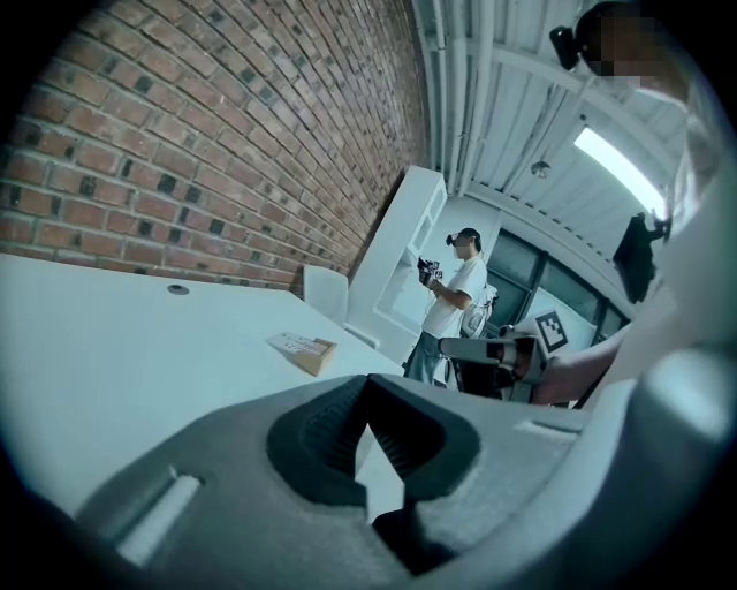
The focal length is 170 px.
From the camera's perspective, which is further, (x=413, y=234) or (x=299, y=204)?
(x=413, y=234)

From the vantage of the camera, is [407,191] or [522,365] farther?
[407,191]

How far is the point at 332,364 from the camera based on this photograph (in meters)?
0.408

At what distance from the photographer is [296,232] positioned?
693 millimetres

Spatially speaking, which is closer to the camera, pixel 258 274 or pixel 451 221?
pixel 258 274

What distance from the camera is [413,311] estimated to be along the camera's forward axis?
2.100m

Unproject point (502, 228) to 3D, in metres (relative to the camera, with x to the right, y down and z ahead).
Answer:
(2.149, -1.017, 2.281)

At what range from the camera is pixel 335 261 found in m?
1.069

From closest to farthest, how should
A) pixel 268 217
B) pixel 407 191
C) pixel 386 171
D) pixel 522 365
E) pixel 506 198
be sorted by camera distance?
1. pixel 522 365
2. pixel 268 217
3. pixel 386 171
4. pixel 407 191
5. pixel 506 198

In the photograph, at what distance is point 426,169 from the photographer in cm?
113.4

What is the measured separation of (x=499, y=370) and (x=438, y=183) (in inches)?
52.52

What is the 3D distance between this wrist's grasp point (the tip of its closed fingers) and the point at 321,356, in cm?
26.8

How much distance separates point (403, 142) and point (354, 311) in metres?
1.301

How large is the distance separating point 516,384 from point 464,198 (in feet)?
9.021

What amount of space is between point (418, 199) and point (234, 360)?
1333 millimetres

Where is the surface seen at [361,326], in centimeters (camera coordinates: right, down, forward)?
(-4.7, 24.3, 121.5)

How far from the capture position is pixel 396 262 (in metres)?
1.166

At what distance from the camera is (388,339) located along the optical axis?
3.782 ft

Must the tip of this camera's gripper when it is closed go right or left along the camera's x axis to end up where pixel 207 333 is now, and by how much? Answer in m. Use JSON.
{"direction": "left", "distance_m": 0.320}

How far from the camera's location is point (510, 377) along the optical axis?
19.0 cm

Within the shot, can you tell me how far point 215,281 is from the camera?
1.543 feet

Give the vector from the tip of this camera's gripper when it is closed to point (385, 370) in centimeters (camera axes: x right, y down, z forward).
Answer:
(4.6, 18.6, 39.6)

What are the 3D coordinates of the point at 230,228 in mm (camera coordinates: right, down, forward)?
(-426, -199, 443)

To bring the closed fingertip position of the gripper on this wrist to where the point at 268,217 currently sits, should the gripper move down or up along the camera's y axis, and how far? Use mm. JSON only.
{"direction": "up", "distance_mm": 322}

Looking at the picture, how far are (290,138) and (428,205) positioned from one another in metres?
1.001

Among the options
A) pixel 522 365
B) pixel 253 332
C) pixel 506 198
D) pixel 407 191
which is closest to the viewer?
pixel 522 365

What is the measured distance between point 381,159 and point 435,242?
1604mm
